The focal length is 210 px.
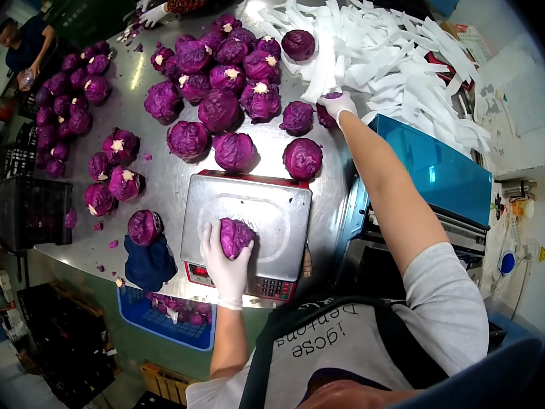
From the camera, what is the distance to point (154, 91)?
19.31 inches

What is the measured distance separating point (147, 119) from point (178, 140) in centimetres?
25.9

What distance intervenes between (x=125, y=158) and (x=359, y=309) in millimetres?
723

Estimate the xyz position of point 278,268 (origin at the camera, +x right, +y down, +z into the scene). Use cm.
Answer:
(1.6, 14.8, 47.0)

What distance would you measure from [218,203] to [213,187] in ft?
0.134

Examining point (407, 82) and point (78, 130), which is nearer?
point (407, 82)

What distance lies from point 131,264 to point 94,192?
275 mm

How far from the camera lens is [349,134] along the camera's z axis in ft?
1.240

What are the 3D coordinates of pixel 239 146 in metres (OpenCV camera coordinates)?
(-0.079, -0.141, 0.494)

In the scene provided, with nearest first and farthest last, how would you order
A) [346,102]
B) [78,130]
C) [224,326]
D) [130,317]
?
[224,326] → [346,102] → [78,130] → [130,317]

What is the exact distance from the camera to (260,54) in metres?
0.489

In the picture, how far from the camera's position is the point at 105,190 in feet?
1.732

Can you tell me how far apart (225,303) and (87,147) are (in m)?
0.882

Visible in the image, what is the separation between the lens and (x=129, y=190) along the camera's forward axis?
52.3 cm

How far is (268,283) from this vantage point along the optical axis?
1.672 ft

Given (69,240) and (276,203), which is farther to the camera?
(69,240)

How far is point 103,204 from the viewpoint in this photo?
0.521m

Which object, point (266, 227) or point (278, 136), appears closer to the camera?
point (266, 227)

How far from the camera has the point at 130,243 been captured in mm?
578

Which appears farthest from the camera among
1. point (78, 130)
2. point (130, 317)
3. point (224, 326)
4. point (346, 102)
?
point (130, 317)

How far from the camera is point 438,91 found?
1.617 feet

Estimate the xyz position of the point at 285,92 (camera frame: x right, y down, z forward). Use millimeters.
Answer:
(45, -349, 588)

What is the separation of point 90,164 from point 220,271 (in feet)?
1.964
